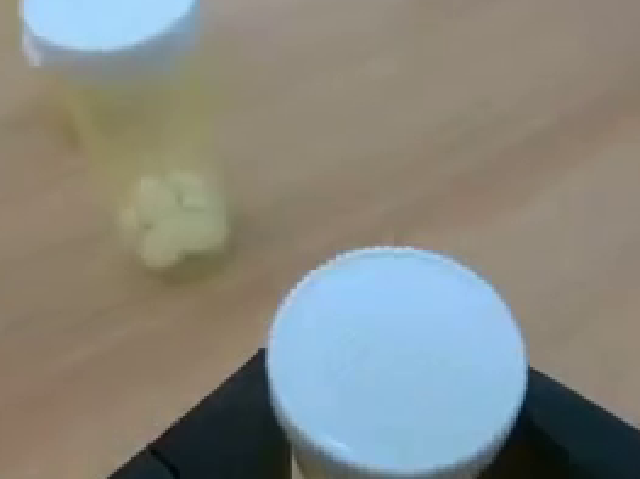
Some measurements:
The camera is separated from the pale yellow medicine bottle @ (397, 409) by 3 in.
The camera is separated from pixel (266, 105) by 7 in.
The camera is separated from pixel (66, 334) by 6 in.
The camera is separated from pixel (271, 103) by 7 in.
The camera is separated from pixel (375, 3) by 8 in.
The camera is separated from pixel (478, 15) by 8 in.
